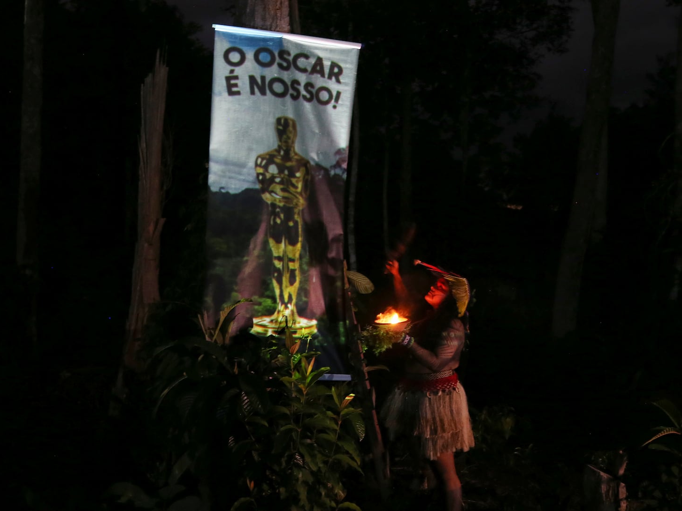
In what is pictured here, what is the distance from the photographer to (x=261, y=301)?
515cm

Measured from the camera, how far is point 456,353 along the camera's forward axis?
17.3 ft

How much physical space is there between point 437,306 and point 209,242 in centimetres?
174

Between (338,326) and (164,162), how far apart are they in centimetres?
277

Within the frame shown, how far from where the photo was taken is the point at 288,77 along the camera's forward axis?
16.7 feet

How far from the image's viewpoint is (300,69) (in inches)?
202

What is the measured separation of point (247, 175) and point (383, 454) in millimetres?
2373

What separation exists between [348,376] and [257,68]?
2303 millimetres

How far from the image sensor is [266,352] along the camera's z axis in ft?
15.2

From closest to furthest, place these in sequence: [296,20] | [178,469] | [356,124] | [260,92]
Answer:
1. [178,469]
2. [260,92]
3. [296,20]
4. [356,124]

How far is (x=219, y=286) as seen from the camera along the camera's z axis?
502 centimetres

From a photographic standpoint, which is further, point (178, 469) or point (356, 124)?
point (356, 124)

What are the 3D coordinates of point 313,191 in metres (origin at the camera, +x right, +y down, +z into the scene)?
(-0.21, -0.48, 5.26)

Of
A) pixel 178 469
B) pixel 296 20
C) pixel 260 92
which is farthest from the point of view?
pixel 296 20

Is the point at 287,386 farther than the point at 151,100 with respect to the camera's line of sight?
No

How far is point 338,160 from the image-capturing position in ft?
17.4

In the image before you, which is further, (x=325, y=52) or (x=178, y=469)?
(x=325, y=52)

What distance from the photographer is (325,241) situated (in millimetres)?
5327

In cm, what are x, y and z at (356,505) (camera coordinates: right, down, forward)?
(11, 171, 484)

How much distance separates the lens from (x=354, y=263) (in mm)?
17024

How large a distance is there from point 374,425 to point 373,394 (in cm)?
30

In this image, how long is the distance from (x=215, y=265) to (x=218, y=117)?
1034 mm

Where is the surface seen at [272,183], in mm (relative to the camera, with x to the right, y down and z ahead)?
(-494, -519, 5105)
